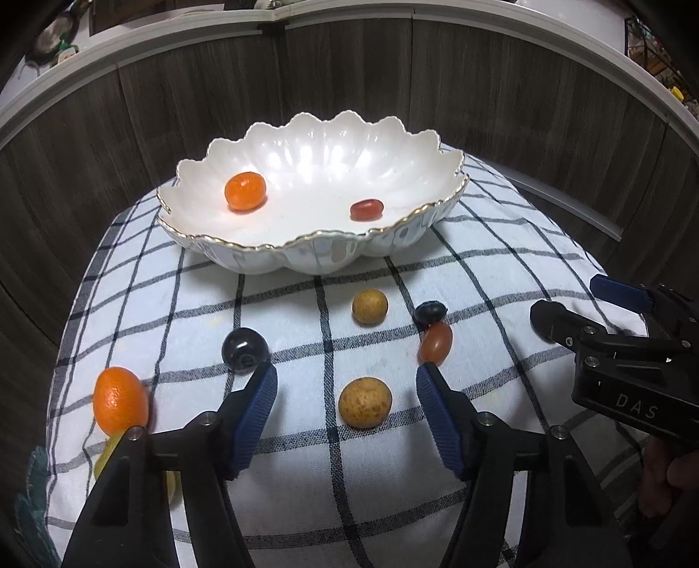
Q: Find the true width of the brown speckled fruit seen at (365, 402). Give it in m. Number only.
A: 0.027
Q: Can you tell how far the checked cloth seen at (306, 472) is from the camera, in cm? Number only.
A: 11.4
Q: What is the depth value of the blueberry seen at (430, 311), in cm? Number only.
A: 16.0
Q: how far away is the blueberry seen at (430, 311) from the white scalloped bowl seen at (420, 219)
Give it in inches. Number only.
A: 2.2
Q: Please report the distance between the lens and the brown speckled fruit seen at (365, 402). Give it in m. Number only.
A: 0.119
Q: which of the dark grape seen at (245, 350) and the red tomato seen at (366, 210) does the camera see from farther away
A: red tomato
